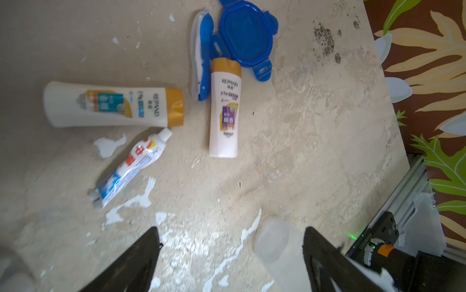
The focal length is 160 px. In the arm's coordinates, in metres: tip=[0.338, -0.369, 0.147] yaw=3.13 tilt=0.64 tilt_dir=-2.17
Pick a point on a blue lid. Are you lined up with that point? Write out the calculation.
Blue lid: pixel (248, 26)
Going straight down, the gripper lands at: (193, 190)
Error right in the image ≈ 0.074 m
Error up in the image ≈ 0.221 m
Image right, in the arm's axes = (cos(yaw), sin(yaw)) = (cos(3.13), sin(3.13)) = (-1.000, 0.012)
Image up, in the arm's axes = (-sin(yaw), cos(yaw)) = (-0.012, -1.000)
Move = error right · image right + error up · image up = 0.074 · (-1.000, 0.012) + 0.221 · (-0.012, -1.000) = (-0.077, -0.220) m
Target = tip + move = (0.338, -0.369) + (-0.077, -0.220) = (0.261, -0.589) m
Length of the move = √((-0.077)² + (-0.220)²) = 0.233 m
Lined up (within 0.02 m)? 0.233 ≥ 0.02, so no
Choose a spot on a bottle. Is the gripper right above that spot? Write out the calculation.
Bottle: pixel (225, 77)
Going straight down, the gripper lands at: (193, 190)
Error right in the image ≈ 0.033 m
Error up in the image ≈ 0.136 m
Image right, in the arm's axes = (cos(yaw), sin(yaw)) = (cos(3.13), sin(3.13)) = (-1.000, 0.012)
Image up, in the arm's axes = (-sin(yaw), cos(yaw)) = (-0.012, -1.000)
Move = error right · image right + error up · image up = 0.033 · (-1.000, 0.012) + 0.136 · (-0.012, -1.000) = (-0.035, -0.136) m
Target = tip + move = (0.338, -0.369) + (-0.035, -0.136) = (0.303, -0.505) m
Length of the move = √((-0.035)² + (-0.136)²) = 0.140 m
Lined up (within 0.02 m)? 0.140 ≥ 0.02, so no
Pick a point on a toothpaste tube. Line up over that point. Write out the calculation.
Toothpaste tube: pixel (148, 149)
Going straight down, the gripper lands at: (193, 190)
Error right in the image ≈ -0.055 m
Error up in the image ≈ 0.050 m
Image right, in the arm's axes = (cos(yaw), sin(yaw)) = (cos(3.13), sin(3.13)) = (-1.000, 0.012)
Image up, in the arm's axes = (-sin(yaw), cos(yaw)) = (-0.012, -1.000)
Move = error right · image right + error up · image up = -0.055 · (-1.000, 0.012) + 0.050 · (-0.012, -1.000) = (0.054, -0.051) m
Target = tip + move = (0.338, -0.369) + (0.054, -0.051) = (0.392, -0.420) m
Length of the move = √(0.054² + (-0.051)²) = 0.074 m
Lined up to begin with (within 0.02 m)? 0.074 ≥ 0.02, so no
